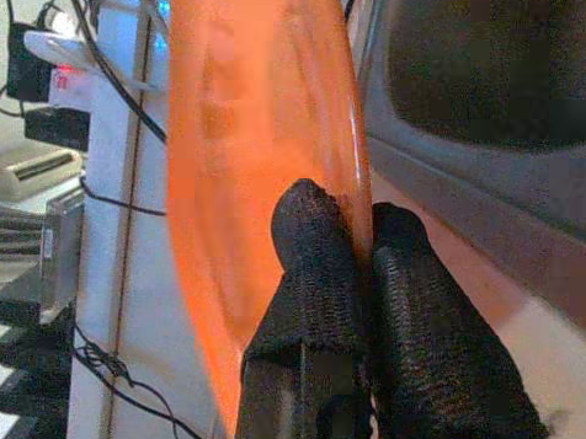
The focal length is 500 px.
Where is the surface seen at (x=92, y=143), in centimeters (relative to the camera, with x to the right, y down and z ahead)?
(-19.4, -7.3, 48.8)

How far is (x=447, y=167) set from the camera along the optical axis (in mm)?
217

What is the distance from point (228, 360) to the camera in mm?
221

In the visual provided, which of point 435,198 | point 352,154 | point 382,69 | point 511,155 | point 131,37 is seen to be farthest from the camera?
point 131,37

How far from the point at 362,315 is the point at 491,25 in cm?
38.6

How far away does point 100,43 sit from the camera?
46.5 centimetres

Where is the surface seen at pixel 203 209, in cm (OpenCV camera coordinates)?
(-4.3, -0.4, 24.5)

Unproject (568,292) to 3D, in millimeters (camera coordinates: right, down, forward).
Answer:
(67, 18, 119)

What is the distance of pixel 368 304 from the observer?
0.08 metres

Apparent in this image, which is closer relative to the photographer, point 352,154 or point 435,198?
point 352,154

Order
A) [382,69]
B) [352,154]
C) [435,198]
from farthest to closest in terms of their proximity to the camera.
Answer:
[382,69]
[435,198]
[352,154]

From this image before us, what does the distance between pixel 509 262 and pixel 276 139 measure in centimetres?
9.0

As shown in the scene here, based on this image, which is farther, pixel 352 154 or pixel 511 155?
pixel 511 155

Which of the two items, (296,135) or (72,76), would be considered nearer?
(296,135)

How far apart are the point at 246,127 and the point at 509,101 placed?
0.24 metres

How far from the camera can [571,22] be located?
37.8 cm

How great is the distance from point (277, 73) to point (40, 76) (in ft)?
1.47

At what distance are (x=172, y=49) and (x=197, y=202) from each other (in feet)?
0.25

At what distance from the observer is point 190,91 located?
24.2 cm

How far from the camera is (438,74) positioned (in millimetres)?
373

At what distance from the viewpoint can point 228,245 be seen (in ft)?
0.74

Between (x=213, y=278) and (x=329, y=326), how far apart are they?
177 mm

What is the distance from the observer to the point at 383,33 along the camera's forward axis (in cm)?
39.2
